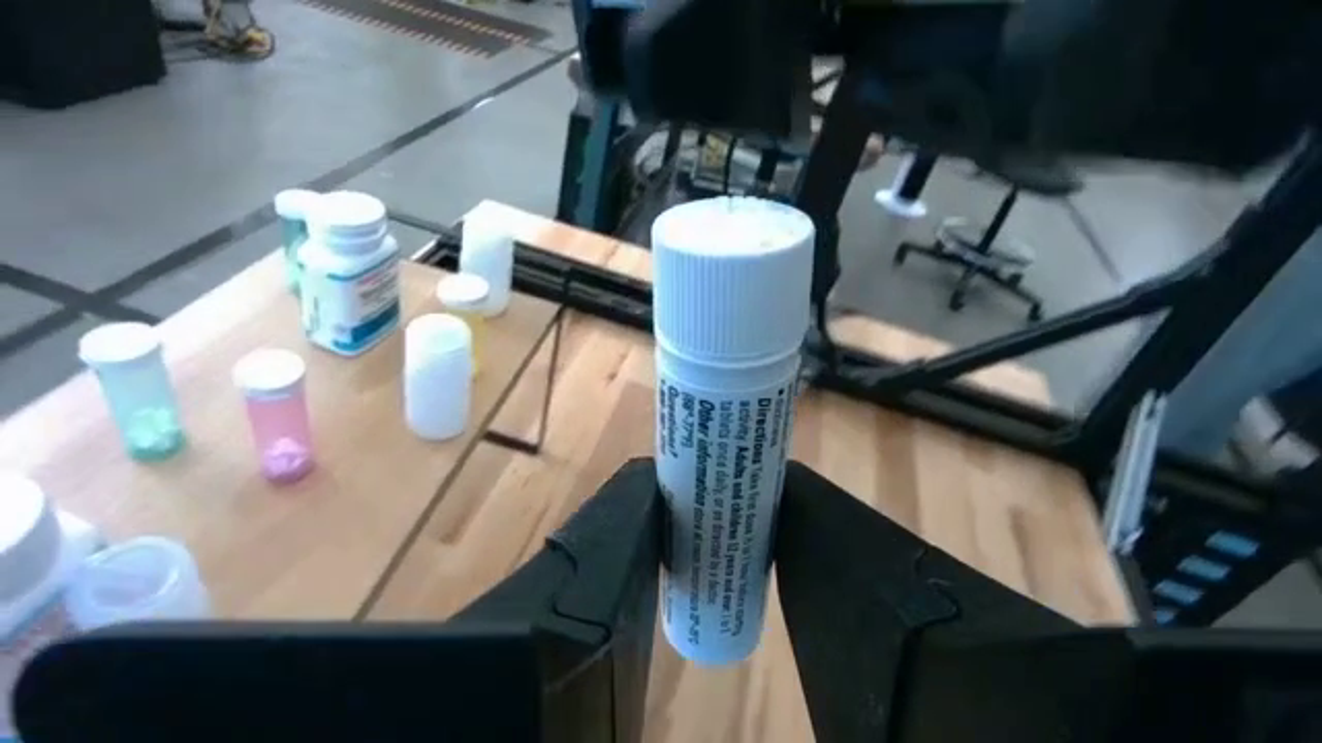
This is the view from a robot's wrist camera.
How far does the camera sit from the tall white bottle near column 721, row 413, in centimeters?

about 8.5 centimeters

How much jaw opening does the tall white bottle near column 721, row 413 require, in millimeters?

about 18 millimeters

